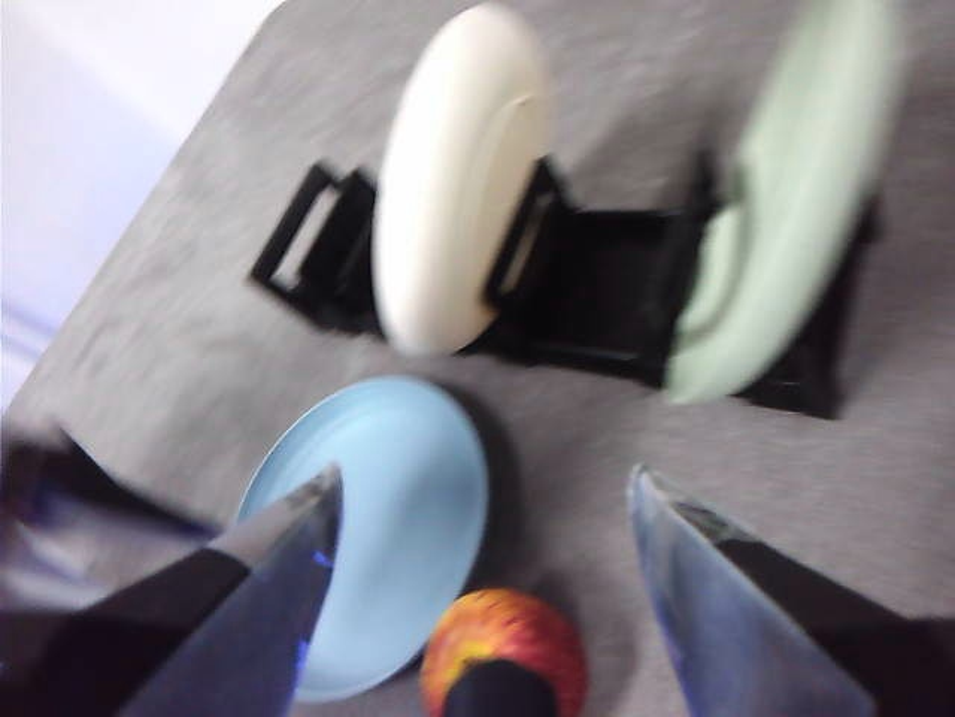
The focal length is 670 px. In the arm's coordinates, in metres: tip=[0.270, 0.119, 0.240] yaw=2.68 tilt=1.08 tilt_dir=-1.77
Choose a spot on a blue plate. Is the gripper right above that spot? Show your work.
Blue plate: pixel (406, 447)
Spot straight below the gripper: (716, 700)
Offset right in the image ~ -0.170 m
Offset up in the image ~ 0.164 m
Image right, in the arm's axes = (cos(yaw), sin(yaw)) = (cos(2.68), sin(2.68)) = (-0.895, 0.445)
Image up, in the arm's axes = (-sin(yaw), cos(yaw)) = (-0.445, -0.895)
Move = offset right * image right + offset up * image up = -0.170 * (-0.895, 0.445) + 0.164 * (-0.445, -0.895) = (0.079, -0.222) m
New position = tip + move = (0.270, 0.119) + (0.079, -0.222) = (0.349, -0.103) m
Distance to move = sqrt(0.079**2 + (-0.222)**2) = 0.236 m
Lined up (within 0.02 m)? 0.236 >= 0.02, so no
